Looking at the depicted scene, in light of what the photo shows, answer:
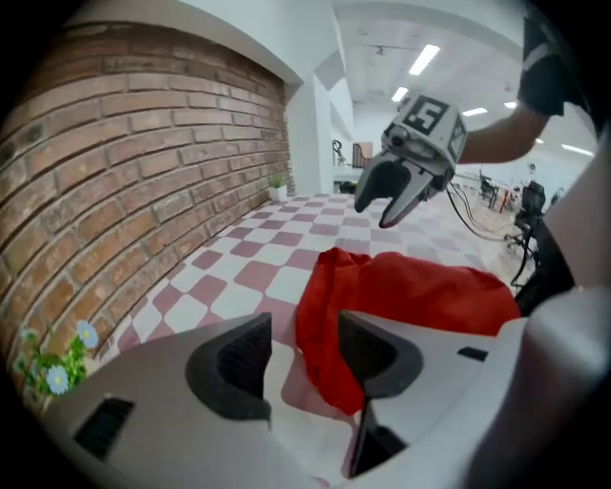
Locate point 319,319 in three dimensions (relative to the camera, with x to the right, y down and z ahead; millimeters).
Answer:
(18, 108, 191)

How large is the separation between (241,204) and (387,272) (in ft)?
1.84

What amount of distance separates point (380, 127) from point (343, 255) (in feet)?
19.68

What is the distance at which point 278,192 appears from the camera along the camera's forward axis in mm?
648

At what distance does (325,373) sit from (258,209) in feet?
2.01

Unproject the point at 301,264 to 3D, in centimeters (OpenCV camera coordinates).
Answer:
(-1.1, 4.4, 30.6)

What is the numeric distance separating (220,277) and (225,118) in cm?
53.9

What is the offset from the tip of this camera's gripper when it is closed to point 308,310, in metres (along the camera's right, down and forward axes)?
(-0.004, 0.046, 0.090)

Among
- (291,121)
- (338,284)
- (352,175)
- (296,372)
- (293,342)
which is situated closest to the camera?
(296,372)

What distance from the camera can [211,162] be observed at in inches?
15.15

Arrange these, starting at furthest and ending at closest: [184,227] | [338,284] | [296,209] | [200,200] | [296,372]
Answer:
[296,209], [200,200], [184,227], [338,284], [296,372]

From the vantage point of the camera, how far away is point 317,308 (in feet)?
0.67

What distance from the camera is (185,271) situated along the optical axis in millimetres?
304

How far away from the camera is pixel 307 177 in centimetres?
92.7

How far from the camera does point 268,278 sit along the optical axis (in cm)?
27.8

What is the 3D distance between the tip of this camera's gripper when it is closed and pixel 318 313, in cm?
10.1

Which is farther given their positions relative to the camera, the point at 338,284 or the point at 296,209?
the point at 296,209

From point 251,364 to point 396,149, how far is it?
287mm

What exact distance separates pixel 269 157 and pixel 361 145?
4.587ft

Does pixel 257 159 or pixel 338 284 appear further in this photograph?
pixel 257 159

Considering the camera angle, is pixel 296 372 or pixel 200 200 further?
pixel 200 200

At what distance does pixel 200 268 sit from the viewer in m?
0.31

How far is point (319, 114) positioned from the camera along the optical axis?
28.41 inches

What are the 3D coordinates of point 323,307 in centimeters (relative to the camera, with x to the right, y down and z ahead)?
(2.5, 9.4, 20.3)

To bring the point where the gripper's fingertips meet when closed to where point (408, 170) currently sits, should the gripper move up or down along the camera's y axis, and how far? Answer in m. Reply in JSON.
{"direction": "up", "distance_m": 0.155}

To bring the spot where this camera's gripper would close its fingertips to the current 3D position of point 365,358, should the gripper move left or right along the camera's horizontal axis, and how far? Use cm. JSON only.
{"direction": "right", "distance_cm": 2.4}

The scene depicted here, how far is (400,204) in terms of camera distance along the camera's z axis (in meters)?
0.17
